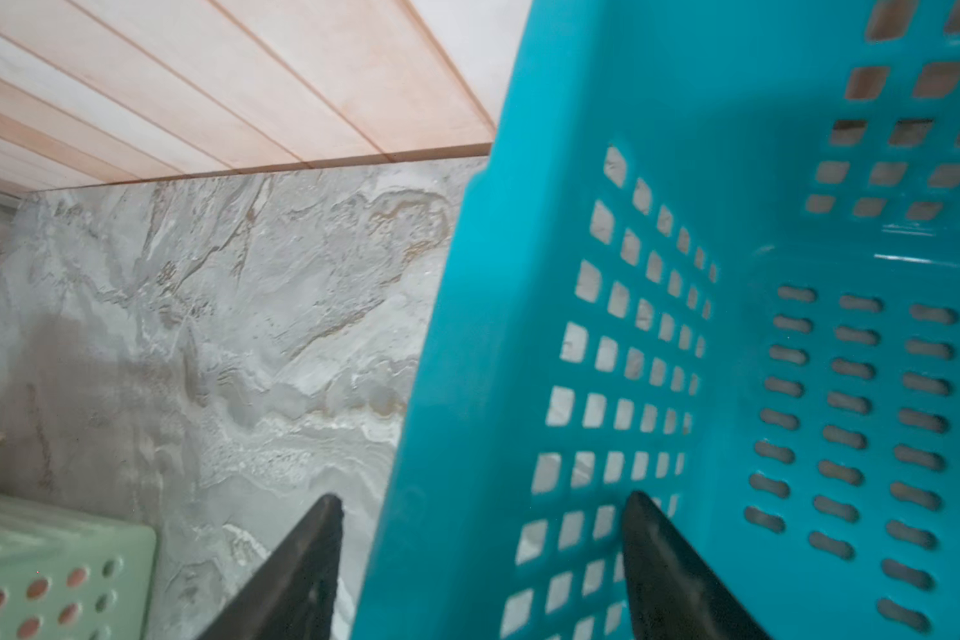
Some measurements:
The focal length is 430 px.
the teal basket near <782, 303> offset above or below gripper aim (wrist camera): 20 mm up
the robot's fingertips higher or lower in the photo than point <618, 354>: lower
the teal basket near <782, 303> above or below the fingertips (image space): above
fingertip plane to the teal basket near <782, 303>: 51 mm
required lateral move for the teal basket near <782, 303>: right
